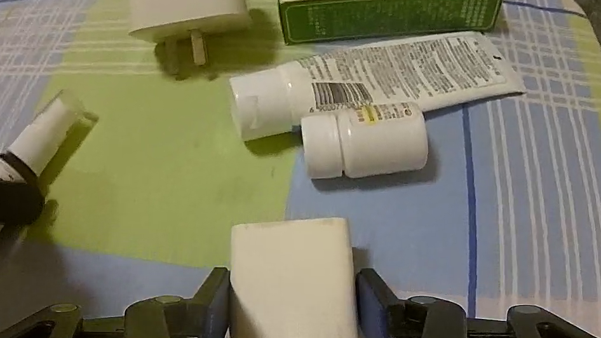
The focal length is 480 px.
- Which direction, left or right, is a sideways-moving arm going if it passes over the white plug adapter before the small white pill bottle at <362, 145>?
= right
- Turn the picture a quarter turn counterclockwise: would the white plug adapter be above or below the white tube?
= below
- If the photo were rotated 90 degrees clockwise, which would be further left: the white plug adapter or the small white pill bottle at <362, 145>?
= the small white pill bottle
